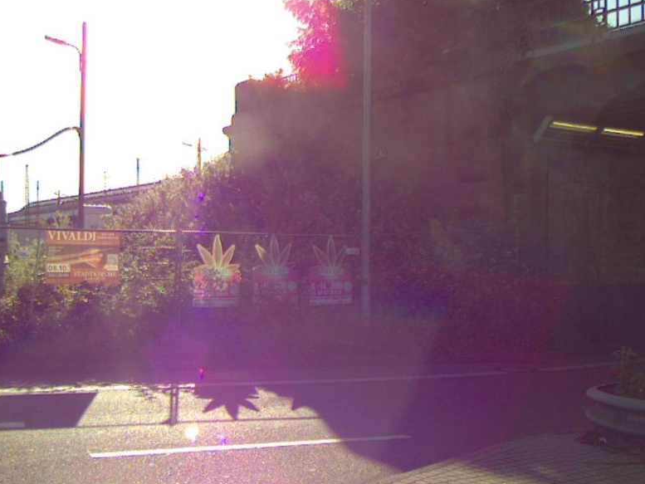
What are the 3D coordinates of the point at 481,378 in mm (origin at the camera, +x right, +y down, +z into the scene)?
(2136, 1818, 11700)

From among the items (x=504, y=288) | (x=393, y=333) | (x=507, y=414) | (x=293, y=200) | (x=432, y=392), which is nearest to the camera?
(x=507, y=414)

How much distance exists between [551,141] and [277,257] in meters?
6.52

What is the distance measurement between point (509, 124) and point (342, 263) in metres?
4.57

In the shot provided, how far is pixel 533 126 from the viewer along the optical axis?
16.5 metres

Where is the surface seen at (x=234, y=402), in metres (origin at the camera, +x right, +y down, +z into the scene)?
(-1.01, 1.73, 9.12)

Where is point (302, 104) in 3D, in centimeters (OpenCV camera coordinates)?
(-57, -340, 2130)

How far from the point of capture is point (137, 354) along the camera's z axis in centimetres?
1199

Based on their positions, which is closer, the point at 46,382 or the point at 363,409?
the point at 363,409

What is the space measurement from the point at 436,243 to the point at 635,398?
359 inches

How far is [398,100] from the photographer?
19.1m

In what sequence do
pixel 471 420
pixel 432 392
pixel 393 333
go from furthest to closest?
1. pixel 393 333
2. pixel 432 392
3. pixel 471 420

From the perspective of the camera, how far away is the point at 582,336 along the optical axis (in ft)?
57.0

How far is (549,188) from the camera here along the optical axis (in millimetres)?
17239

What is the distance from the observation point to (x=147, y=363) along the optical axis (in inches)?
473

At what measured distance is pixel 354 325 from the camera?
1410cm

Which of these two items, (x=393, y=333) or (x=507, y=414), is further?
(x=393, y=333)

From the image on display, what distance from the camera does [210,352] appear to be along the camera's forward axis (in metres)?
12.6

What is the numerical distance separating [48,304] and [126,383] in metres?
2.77

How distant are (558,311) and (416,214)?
3368 mm

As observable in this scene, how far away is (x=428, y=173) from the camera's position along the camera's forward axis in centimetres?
1844

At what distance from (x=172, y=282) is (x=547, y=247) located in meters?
7.91

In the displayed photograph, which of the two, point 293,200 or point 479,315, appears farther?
point 293,200
